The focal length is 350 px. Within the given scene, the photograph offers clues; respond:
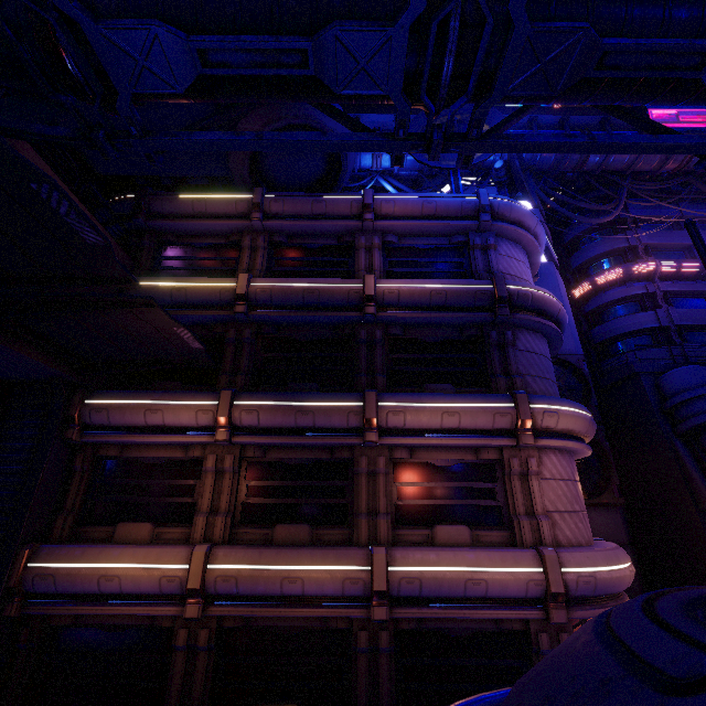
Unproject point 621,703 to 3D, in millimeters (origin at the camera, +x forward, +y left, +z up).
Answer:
(1568, -1193, -1556)

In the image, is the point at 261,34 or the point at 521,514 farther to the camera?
the point at 521,514

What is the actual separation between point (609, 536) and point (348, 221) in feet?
67.4

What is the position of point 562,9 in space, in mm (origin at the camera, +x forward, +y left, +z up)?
(4508, -2669, 4388)

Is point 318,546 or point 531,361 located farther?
point 531,361

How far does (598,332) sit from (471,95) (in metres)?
31.0

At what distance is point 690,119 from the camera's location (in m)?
26.6

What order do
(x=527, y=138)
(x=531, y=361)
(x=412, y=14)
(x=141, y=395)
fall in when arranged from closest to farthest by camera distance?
(x=412, y=14) → (x=527, y=138) → (x=141, y=395) → (x=531, y=361)

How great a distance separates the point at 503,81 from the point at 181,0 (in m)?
4.26

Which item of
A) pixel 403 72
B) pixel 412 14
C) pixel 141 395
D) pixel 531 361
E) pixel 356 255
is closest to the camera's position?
pixel 412 14

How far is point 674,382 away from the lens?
1861cm

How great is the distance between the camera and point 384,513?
1116cm

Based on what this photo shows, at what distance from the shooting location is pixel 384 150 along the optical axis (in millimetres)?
5426

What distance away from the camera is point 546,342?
14930 millimetres

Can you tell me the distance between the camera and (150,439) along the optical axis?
11570 mm

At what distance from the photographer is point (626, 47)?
4.29 m

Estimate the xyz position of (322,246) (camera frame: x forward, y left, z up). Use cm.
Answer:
(1584, 136, 478)

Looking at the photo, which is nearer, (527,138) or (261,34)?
(261,34)

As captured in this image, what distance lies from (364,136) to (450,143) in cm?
130

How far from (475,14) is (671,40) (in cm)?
236

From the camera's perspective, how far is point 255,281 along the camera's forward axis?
44.8ft

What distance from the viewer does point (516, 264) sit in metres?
15.7

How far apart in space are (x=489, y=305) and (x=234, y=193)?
11820mm
